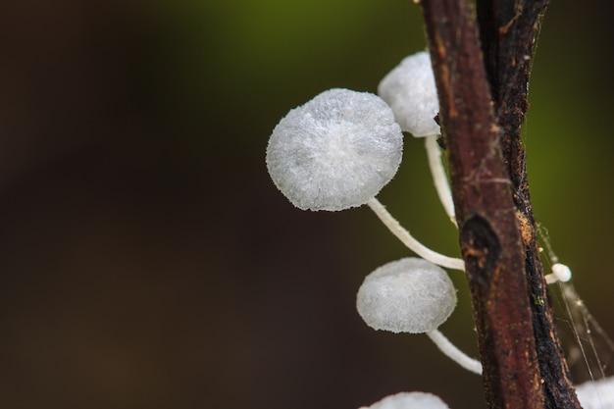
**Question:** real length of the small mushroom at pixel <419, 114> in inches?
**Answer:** 0.4 in

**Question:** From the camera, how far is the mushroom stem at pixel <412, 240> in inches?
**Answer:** 2.6 in

